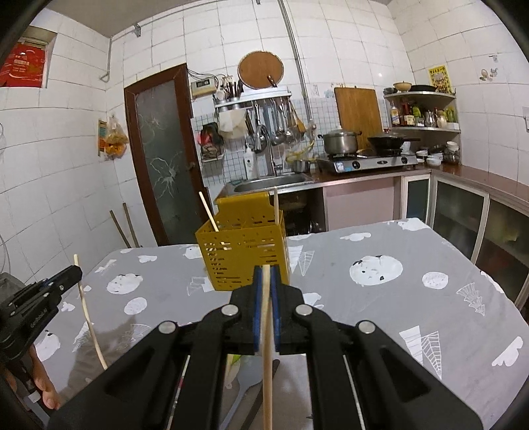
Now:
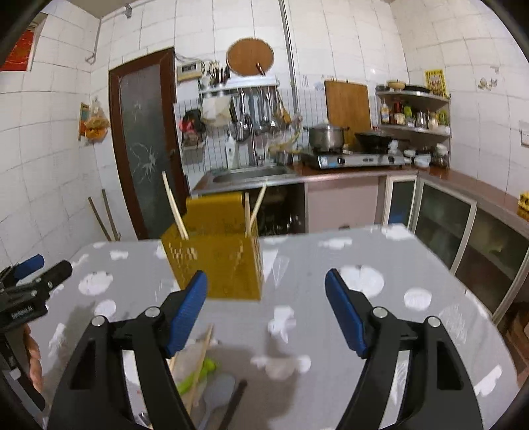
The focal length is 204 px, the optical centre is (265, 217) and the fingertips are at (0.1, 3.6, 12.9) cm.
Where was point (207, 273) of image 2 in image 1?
[240, 264]
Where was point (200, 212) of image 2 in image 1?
[230, 209]
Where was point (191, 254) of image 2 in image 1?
[225, 248]
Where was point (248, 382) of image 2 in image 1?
[280, 361]
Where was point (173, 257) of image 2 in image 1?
[206, 252]
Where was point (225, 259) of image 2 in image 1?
[256, 251]
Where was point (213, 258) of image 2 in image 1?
[245, 250]
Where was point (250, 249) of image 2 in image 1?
[279, 239]
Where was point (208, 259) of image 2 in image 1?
[240, 252]
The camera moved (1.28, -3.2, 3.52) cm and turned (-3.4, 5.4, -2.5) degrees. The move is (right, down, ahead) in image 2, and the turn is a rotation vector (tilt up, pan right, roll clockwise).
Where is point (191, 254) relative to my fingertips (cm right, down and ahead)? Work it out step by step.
Match in image 1: (225, 248)
Lens distortion: too large to triangulate
Estimated depth ~ 30.3 cm
Right of the camera ~ -11.5 cm
Down from the camera ~ 5.9 cm
From the fingertips = (right, down, depth) - fingertips = (-11.5, 5.9, 30.3) - (0.1, 3.6, 12.9) = (-11.6, 2.3, 17.4) cm
If I closed now, would that point be between the fingertips? no
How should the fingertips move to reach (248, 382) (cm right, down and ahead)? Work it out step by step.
Match in image 1: (280, 361)
Lens distortion: too large to triangulate
Estimated depth ~ 19.3 cm
Right of the camera ~ -2.2 cm
Down from the camera ~ 20.8 cm
From the fingertips = (right, down, depth) - fingertips = (-2.2, 20.8, 19.3) - (0.1, 3.6, 12.9) = (-2.3, 17.2, 6.4) cm
If I closed now, would that point be between the fingertips? no
